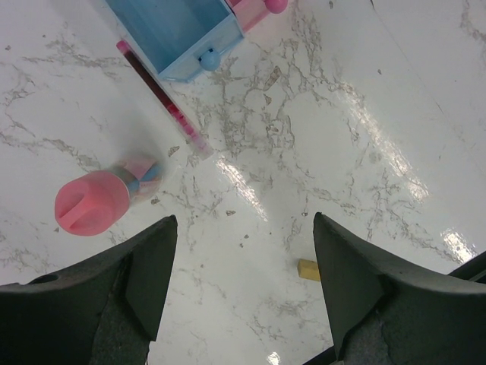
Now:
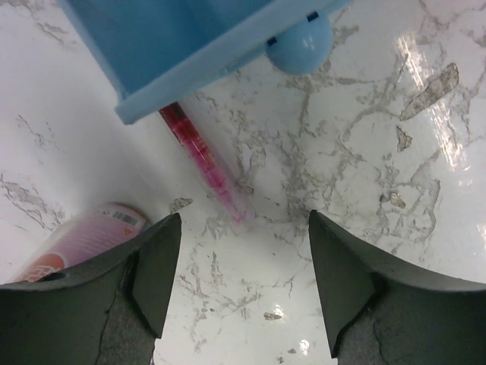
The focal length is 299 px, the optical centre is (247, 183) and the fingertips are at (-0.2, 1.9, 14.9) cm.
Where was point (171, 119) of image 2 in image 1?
[166, 103]
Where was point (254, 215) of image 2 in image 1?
[211, 149]
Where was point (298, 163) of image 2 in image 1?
[226, 118]
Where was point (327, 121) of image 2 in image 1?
[234, 96]
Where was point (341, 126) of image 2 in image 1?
[240, 97]
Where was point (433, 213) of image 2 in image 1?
[291, 132]
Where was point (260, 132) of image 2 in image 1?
[207, 106]
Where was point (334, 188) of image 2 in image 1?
[245, 127]
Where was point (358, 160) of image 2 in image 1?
[252, 111]
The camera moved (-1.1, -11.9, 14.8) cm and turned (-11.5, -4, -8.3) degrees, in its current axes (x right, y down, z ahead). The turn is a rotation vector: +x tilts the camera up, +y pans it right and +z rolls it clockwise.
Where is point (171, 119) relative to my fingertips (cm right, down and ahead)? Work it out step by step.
Match in image 1: (166, 103)
Lens distortion: small
Corrected for the turn = (166, 103) rotated by (11.5, 4, 8.3) degrees = (200, 26)
Shift in y = 26 - 119 = -93 px
Pixels from centre = 26 - 183 = -157 px
Depth = (focal length * move down - pixels from centre * move ahead) / shift = (299 * (-11.9) - (-157) * 14.8) / (-93) = (-3558.1 - (-2323.6)) / (-93) = -1234.5 / (-93) = 13.3 cm
Right of the camera = (x - centre x) * depth / focal length = (171 - 247) * 13.3 / 299 = -3.4 cm
Down from the camera = (y - centre y) * depth / focal length = (119 - 183) * 13.3 / 299 = -2.8 cm
From the fingertips = (right, down, depth) - fingertips = (-3.4, -2.8, 13.3) - (-0.2, 1.9, 14.9) = (-3.2, -4.7, -1.6) cm
Between the fingers? no
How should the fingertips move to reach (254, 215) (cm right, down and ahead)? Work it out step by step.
Match in image 1: (211, 149)
Lens distortion: small
Corrected for the turn = (211, 149) rotated by (11.5, 4, 8.3) degrees = (241, 83)
Shift in y = 83 - 215 = -132 px
Pixels from centre = 83 - 183 = -100 px
Depth = (focal length * move down - pixels from centre * move ahead) / shift = (299 * (-11.9) - (-100) * 14.8) / (-132) = (-3558.1 - (-1480)) / (-132) = -2078.1 / (-132) = 15.7 cm
Right of the camera = (x - centre x) * depth / focal length = (254 - 247) * 15.7 / 299 = 0.4 cm
Down from the camera = (y - centre y) * depth / focal length = (215 - 183) * 15.7 / 299 = 1.7 cm
From the fingertips = (right, down, depth) - fingertips = (0.4, 1.7, 15.7) - (-0.2, 1.9, 14.9) = (0.6, -0.2, 0.8) cm
Between the fingers? maybe
